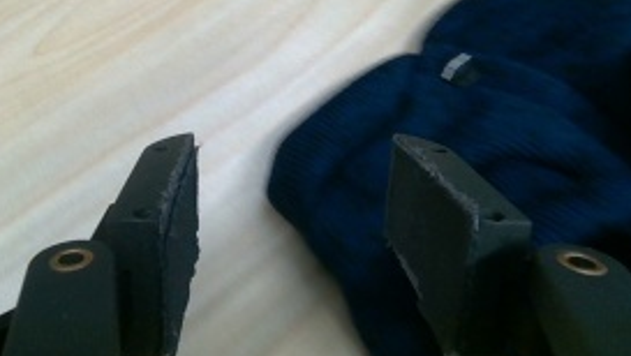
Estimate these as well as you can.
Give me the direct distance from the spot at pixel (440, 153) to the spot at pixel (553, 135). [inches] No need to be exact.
3 inches

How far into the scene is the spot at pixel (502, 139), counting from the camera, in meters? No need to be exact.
0.15 meters

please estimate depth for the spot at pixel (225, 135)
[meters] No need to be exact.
0.17 meters

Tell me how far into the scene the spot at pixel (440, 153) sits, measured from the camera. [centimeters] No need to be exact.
10 centimeters

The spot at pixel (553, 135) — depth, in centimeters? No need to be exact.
15 centimeters

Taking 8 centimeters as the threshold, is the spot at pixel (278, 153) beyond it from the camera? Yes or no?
yes

